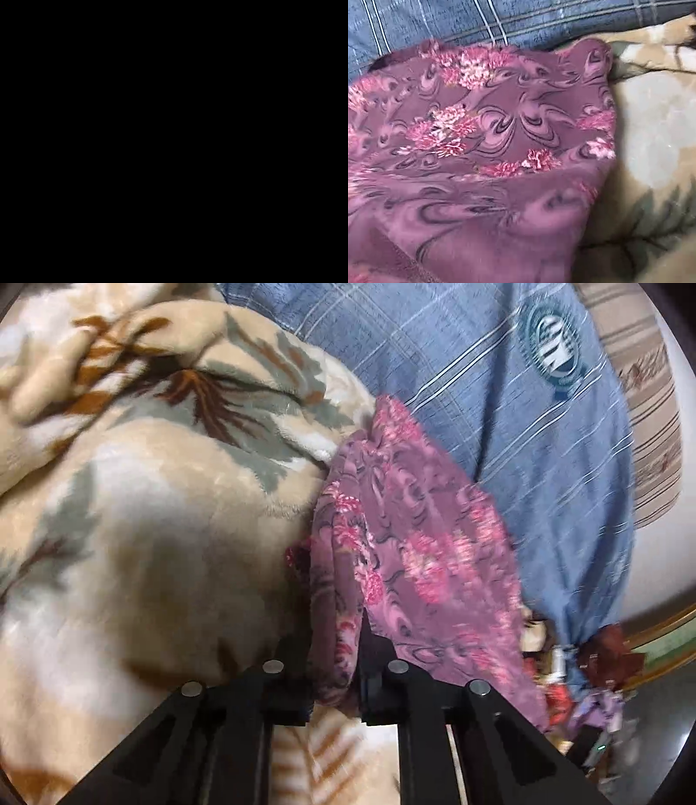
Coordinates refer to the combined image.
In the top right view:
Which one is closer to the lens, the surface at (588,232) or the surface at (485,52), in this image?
the surface at (588,232)

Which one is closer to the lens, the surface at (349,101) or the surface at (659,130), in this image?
the surface at (659,130)

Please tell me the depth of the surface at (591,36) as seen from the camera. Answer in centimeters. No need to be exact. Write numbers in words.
twenty-eight centimetres

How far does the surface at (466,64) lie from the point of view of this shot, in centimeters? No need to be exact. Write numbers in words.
twenty-seven centimetres

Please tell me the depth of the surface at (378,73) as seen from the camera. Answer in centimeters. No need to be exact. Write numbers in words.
thirty-one centimetres

